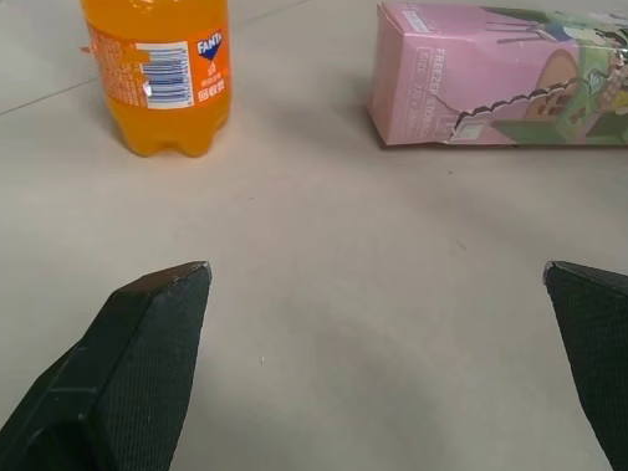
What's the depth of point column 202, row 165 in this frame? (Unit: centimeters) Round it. 21 centimeters
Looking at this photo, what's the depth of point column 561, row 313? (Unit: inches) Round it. 4 inches
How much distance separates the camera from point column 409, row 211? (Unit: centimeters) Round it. 20 centimeters
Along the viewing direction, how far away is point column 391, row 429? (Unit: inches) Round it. 6 inches
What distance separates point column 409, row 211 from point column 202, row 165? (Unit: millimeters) 91 millimeters
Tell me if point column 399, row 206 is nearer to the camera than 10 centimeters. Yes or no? No
